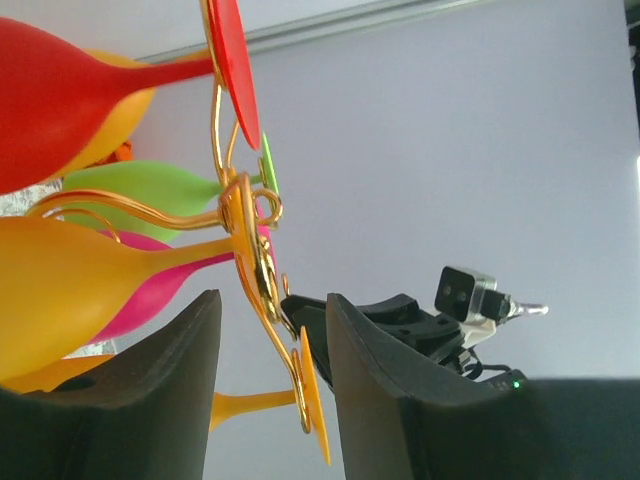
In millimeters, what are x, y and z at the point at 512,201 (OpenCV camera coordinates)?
(332, -67, 776)

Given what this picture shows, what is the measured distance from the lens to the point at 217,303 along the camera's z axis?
13.3 centimetres

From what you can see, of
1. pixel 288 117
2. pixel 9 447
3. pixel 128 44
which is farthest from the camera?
pixel 288 117

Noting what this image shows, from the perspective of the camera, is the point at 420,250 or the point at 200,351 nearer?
the point at 200,351

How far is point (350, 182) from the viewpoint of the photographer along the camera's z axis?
76.3 cm

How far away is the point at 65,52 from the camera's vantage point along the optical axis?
0.176m

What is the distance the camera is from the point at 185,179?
0.342m

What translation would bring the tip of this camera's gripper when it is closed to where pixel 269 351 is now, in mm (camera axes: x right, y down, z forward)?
(-81, 191, 659)

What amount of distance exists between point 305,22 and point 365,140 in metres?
0.215

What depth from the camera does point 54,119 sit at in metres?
0.174

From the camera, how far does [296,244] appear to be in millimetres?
775

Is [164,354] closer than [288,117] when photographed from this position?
Yes

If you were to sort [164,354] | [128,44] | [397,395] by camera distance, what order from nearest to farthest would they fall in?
1. [397,395]
2. [164,354]
3. [128,44]

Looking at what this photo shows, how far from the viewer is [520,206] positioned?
77.8 centimetres

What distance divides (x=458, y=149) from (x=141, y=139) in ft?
1.809

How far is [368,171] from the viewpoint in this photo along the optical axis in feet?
2.498

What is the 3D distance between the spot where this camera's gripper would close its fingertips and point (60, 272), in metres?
0.110

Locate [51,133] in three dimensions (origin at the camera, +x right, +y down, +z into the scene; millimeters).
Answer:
(-117, -46, 176)

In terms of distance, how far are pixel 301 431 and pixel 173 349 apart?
83.3 cm

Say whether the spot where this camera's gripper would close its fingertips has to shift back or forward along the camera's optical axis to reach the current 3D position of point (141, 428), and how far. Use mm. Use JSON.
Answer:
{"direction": "back", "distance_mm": 88}

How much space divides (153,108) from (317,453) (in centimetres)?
72.5

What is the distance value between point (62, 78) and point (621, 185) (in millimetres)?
868

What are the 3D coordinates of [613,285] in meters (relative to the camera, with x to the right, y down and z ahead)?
(0.518, 0.081, 0.804)

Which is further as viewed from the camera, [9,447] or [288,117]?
[288,117]

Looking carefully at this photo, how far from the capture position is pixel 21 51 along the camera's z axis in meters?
0.170

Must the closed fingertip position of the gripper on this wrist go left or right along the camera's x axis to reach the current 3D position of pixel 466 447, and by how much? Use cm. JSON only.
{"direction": "right", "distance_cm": 3.1}

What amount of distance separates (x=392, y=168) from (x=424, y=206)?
3.45 inches
